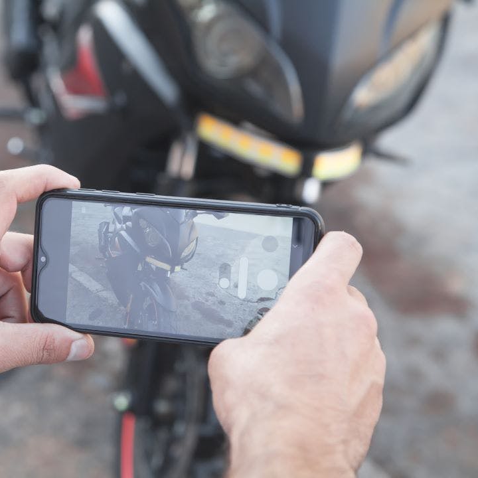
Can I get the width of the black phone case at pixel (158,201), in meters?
Just about 0.08 meters.
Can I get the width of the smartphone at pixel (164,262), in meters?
Just about 0.08 meters.
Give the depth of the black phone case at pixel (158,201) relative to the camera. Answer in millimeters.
Close to 521 millimeters.
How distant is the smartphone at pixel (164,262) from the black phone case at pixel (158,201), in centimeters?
Around 3 centimeters.
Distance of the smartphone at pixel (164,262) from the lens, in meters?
About 0.53 meters from the camera.
